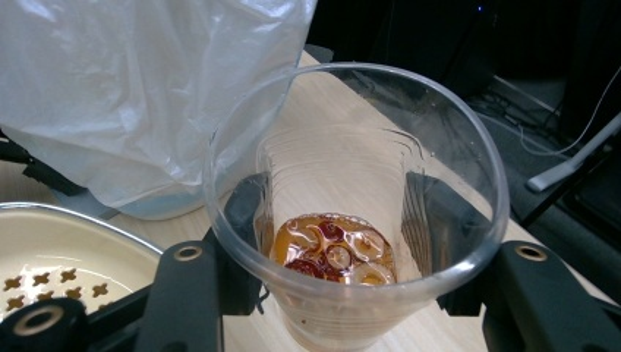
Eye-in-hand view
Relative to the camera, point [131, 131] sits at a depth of 19.8 centimeters.
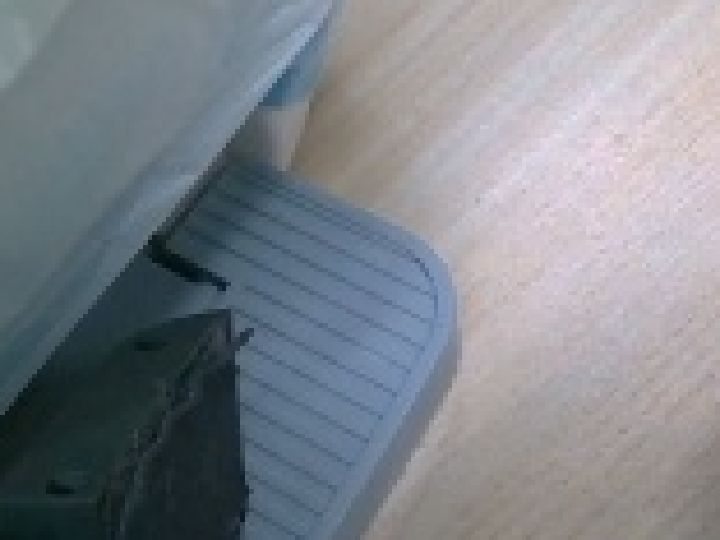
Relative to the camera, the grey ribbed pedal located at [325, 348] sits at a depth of 11.8 centimeters.
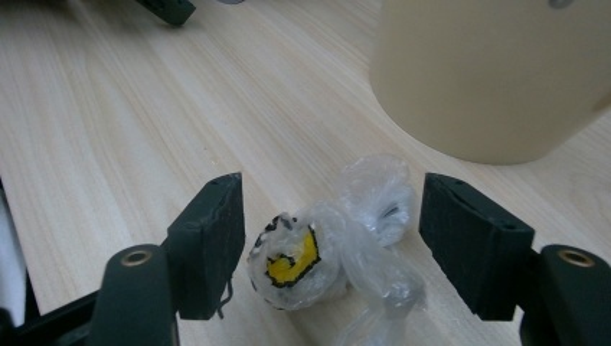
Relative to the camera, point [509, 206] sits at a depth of 16.5 centimeters.
